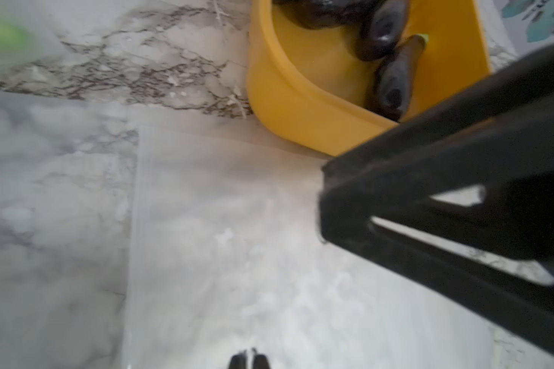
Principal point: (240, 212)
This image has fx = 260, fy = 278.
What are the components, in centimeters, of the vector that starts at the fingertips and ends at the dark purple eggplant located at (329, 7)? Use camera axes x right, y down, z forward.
8.1, -24.3, 15.2
